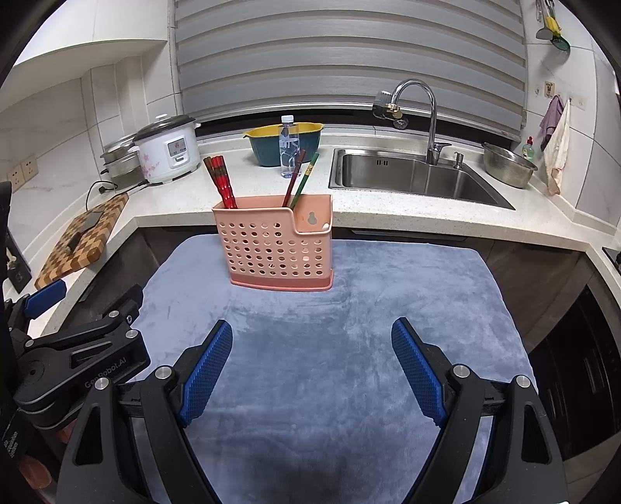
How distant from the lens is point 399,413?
8.81 inches

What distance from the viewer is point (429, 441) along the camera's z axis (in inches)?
7.48

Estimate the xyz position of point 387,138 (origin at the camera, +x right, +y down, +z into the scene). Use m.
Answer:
(0.312, -0.504, 0.871)

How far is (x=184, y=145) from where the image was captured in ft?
2.262

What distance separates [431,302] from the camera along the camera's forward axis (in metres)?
0.348

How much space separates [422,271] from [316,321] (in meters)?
0.217

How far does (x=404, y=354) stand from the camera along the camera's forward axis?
0.340ft

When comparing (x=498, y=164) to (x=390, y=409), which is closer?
(x=390, y=409)

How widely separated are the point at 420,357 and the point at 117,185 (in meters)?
1.233

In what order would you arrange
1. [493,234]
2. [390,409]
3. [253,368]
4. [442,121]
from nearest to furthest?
[390,409] < [253,368] < [493,234] < [442,121]

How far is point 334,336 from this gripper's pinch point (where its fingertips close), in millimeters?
204

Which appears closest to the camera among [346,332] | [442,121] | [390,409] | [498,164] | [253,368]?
[390,409]

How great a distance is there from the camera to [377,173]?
0.901m

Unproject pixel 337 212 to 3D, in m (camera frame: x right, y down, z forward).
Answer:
(0.054, -0.100, 0.495)

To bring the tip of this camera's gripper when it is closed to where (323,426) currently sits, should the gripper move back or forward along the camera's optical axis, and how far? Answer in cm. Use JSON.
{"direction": "forward", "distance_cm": 9.4}

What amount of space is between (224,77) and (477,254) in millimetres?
1145

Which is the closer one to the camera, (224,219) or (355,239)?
(224,219)

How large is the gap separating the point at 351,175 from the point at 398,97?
38.4 centimetres

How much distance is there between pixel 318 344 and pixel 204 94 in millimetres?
1143

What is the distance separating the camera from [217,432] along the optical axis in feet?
0.702

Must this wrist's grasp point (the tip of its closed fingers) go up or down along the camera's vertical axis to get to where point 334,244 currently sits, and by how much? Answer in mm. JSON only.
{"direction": "up", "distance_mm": 69}

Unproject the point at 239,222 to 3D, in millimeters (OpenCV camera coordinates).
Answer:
(-109, -57, 345)

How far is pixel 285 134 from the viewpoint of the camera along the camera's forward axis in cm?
57.5

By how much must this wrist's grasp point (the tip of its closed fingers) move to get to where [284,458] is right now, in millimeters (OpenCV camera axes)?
(-31, 178, 65)

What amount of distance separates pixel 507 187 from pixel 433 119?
0.385 m

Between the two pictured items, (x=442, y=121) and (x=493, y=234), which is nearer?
(x=493, y=234)

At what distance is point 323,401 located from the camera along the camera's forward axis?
9.75 inches
